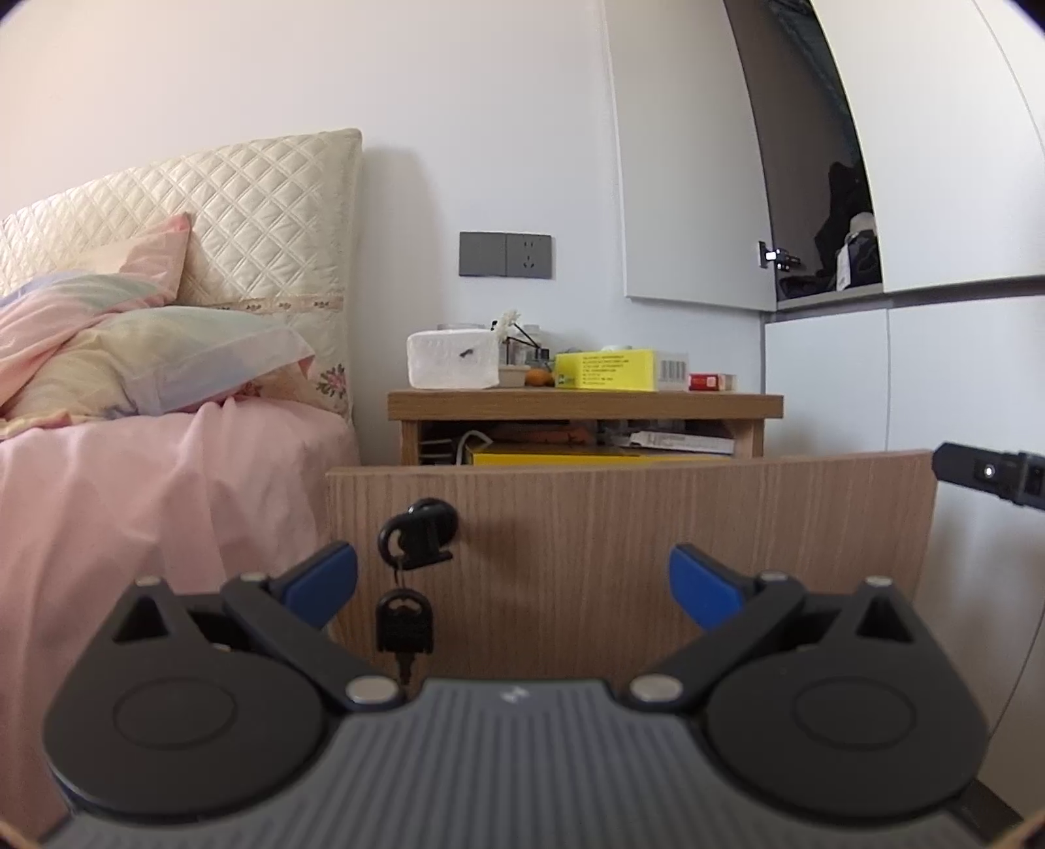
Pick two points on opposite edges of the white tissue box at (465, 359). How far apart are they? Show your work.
Real span ≈ 9.0 cm
Endpoints: (407, 359), (498, 359)
Span in the image = 498 - 407 = 91 px
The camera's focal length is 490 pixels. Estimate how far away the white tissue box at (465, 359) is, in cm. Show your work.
Distance = focal length · real span / span in the image = 490 · 9.0 / 91 = 48.5 cm
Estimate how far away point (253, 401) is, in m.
0.49
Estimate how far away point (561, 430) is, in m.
0.55
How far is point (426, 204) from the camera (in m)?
0.83
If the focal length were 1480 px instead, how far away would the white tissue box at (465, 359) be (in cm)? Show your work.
Distance = focal length · real span / span in the image = 1480 · 9.0 / 91 = 146.4 cm
